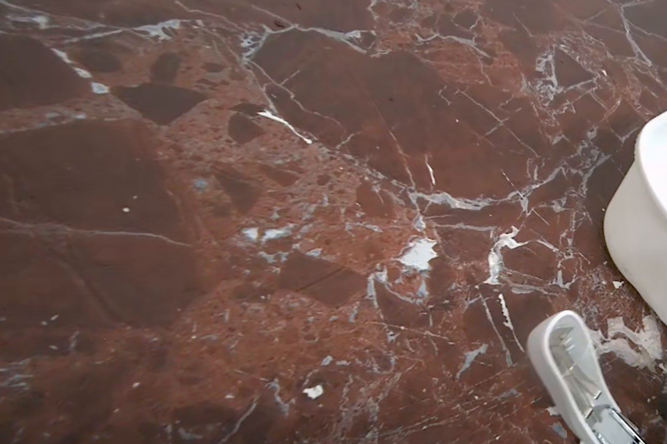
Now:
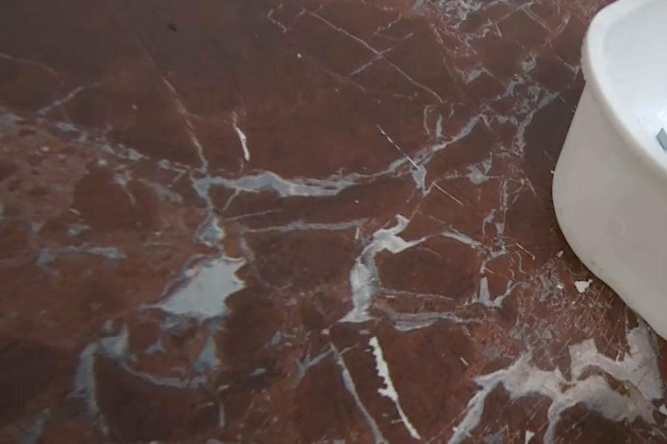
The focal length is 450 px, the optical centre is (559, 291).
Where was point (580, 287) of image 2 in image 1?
[616, 285]
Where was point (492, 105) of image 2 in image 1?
[568, 161]
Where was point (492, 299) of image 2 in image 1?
[564, 283]
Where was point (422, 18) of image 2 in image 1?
[526, 97]
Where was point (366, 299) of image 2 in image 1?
[496, 272]
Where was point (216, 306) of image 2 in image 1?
[424, 264]
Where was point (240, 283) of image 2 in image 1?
[435, 253]
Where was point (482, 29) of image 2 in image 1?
[563, 107]
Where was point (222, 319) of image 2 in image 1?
[427, 271]
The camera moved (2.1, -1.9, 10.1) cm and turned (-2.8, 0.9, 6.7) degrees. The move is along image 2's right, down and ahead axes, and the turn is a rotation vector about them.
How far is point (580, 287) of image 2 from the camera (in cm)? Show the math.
In image 1: (616, 285)
Lens distortion: small
With the camera's turn undone = (616, 285) rotated by (2.8, -0.9, -6.7) degrees = (607, 257)
Parallax in y = 257 - 287 = -30 px
Pixels from centre = 257 - 291 = -34 px
Depth = (focal length × move down - pixels from centre × move ahead) / parallax = (450 × (-1.9) - (-34) × 10.1) / (-30) = (-855 - (-343.4)) / (-30) = -511.6 / (-30) = 17.1 cm
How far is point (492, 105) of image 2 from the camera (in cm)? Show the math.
In image 1: (568, 161)
Lens distortion: small, but non-square pixels can throw off triangulation
Depth by eye ≈ 20.7 cm
